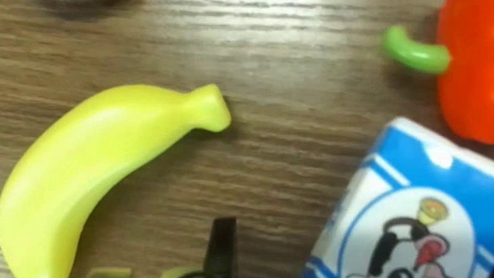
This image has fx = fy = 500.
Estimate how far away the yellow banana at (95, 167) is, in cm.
17.6
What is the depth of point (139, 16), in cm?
18.4
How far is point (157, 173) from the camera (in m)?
0.187
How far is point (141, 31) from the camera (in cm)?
18.4
